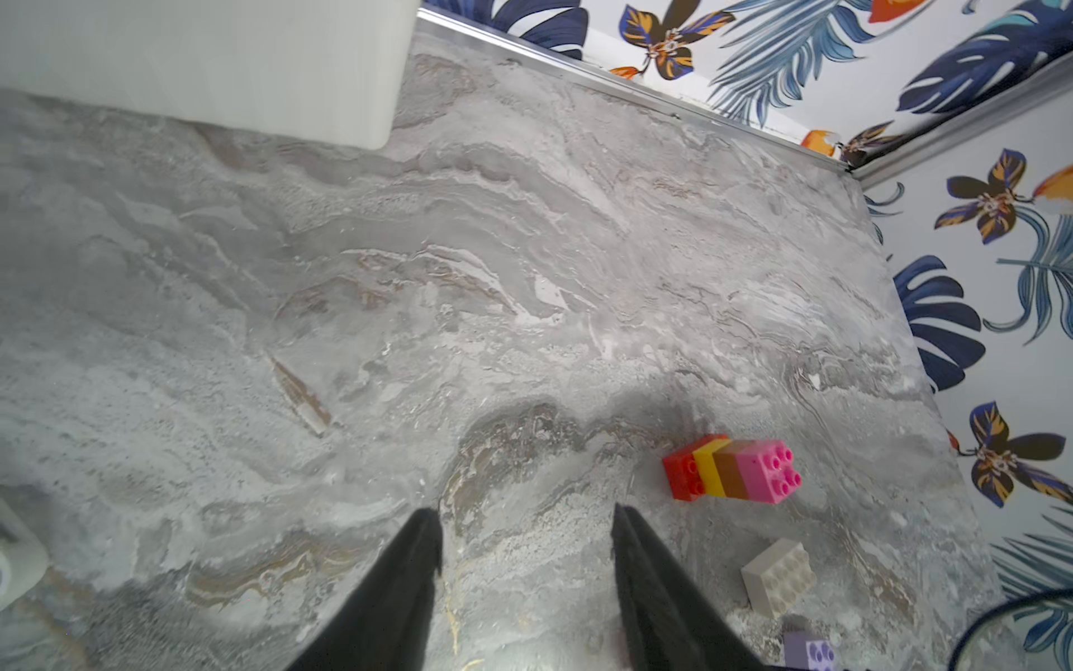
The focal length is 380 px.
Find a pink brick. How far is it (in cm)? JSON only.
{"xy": [765, 459], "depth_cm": 25.6}
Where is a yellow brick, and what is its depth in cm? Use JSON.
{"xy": [706, 453], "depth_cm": 29.7}
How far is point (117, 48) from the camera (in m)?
0.177
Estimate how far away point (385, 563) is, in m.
0.075
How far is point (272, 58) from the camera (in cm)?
19.1
